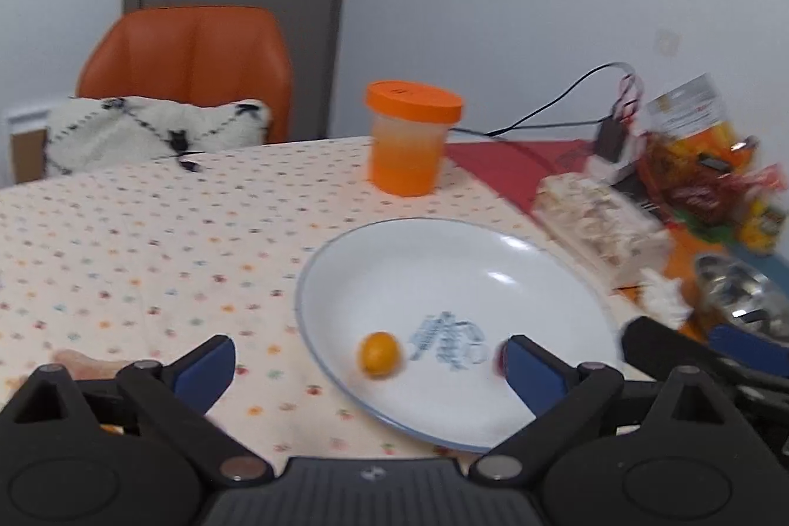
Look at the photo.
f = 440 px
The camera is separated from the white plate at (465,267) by 0.335 m.
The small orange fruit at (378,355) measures 0.025 m across.
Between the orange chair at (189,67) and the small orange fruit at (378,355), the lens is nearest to the small orange fruit.
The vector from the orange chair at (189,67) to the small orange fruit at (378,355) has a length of 0.840 m.
